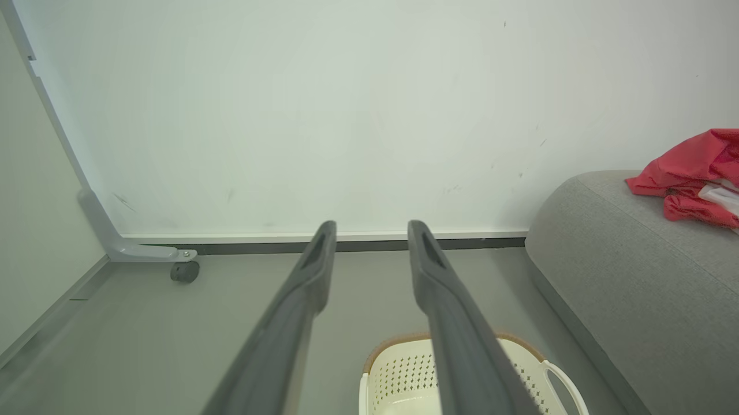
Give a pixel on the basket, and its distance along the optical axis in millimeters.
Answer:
(399, 374), 485 millimeters

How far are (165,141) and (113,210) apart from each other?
0.818 feet

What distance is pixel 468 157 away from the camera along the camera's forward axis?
70.0 cm

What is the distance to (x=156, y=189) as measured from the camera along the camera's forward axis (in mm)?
652

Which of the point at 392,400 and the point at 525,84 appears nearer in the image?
the point at 392,400

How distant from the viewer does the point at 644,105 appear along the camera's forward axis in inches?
26.35

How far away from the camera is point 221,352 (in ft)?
1.807

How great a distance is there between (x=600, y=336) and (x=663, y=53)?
666mm

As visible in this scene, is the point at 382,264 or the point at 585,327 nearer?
the point at 585,327

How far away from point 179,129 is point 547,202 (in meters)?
0.848

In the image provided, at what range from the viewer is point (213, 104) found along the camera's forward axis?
0.572 m

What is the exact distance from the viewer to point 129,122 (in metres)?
0.568

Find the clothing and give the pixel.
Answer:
[687,172]

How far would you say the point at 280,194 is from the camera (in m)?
0.698

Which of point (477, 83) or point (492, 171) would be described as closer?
point (477, 83)

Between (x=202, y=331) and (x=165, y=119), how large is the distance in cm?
46.0

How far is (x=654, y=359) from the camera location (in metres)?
0.407

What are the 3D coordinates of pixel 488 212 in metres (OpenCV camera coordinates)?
(0.336, -0.018, 0.799)

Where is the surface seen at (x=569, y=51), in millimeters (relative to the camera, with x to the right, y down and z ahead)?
(431, -367, 588)
